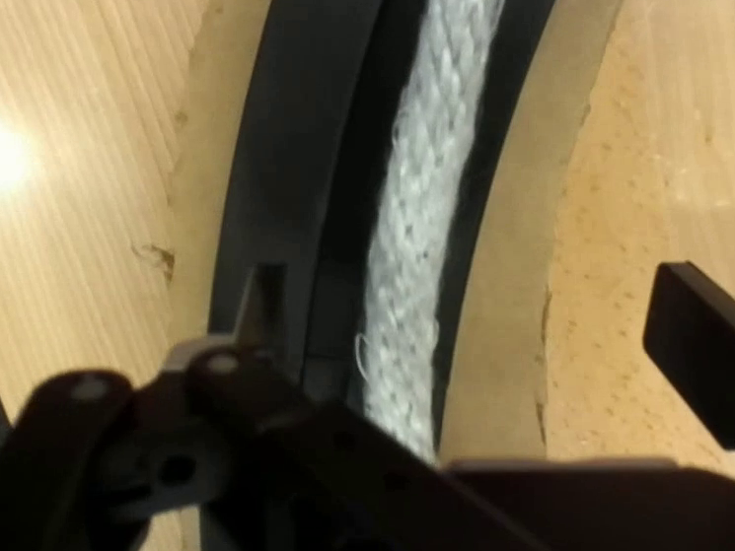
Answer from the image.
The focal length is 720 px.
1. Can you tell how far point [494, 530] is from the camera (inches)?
3.1 in or so.
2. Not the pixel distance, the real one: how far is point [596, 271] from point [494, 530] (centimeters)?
About 18.8 cm.
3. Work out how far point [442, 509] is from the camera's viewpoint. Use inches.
Approximately 3.2 in.
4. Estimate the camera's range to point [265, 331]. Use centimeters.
Estimated at 13.4 cm.
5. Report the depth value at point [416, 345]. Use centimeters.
17.3 cm.
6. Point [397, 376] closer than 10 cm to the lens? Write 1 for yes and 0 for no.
0
